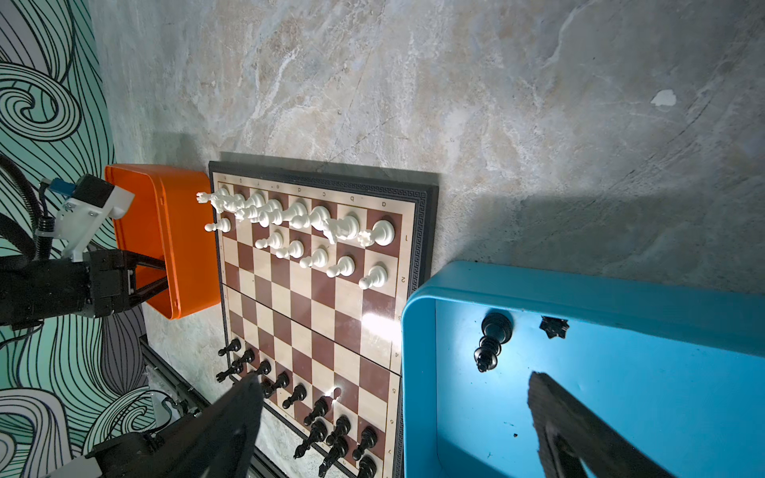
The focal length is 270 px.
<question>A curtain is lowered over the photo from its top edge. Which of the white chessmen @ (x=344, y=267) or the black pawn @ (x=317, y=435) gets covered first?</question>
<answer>The white chessmen.</answer>
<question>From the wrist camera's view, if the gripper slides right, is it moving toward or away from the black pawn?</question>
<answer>Away from.</answer>
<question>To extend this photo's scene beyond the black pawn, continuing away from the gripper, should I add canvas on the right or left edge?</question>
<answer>Left.</answer>
